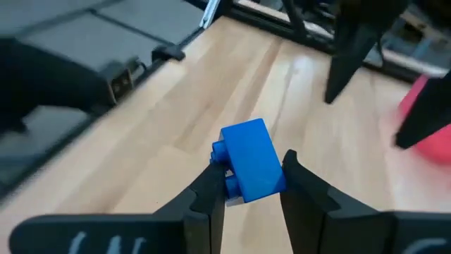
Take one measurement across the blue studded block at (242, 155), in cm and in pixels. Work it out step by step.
Actual span ≈ 3.1 cm
Opposite edges: (231, 126), (259, 199)
Span in the image = √((259 - 231)² + (199 - 126)²) = 78 px
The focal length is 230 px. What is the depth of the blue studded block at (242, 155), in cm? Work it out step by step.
Distance = focal length · actual span / span in the image = 230 · 3.1 / 78 = 9.1 cm
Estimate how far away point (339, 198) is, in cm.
6.6
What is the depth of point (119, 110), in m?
0.321
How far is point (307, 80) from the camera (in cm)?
47.9
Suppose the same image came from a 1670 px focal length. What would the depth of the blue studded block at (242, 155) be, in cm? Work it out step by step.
Distance = focal length · actual span / span in the image = 1670 · 3.1 / 78 = 66.4 cm
